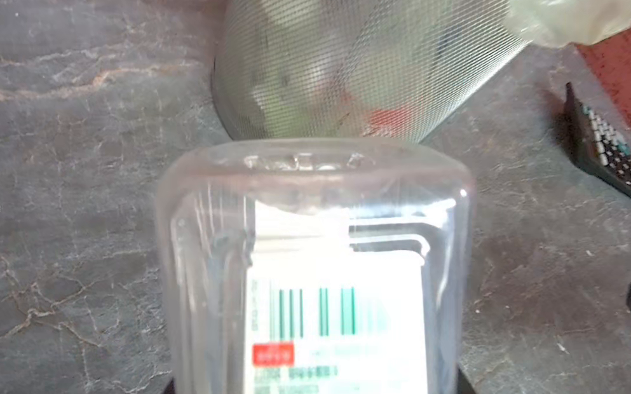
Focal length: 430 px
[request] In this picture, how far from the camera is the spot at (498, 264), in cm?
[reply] Roughly 44.8cm from the viewpoint.
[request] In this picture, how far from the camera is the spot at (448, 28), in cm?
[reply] Roughly 21.6cm from the viewpoint.
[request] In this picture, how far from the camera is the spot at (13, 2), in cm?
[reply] Roughly 35.8cm from the viewpoint.
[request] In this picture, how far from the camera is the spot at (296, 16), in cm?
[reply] Roughly 26.4cm from the viewpoint.
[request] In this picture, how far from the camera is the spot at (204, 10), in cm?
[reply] Roughly 44.8cm from the viewpoint.
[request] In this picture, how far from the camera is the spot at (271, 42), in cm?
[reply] Roughly 29.6cm from the viewpoint.
